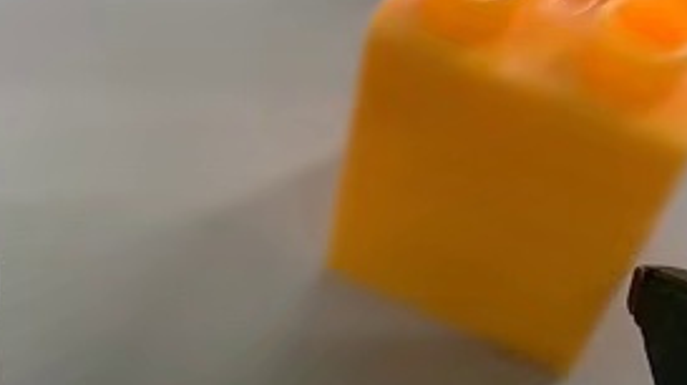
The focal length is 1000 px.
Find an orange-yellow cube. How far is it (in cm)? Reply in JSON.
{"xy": [552, 51], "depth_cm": 9.4}
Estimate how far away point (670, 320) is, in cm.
10.0
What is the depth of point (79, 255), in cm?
12.2
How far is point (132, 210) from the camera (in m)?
0.13
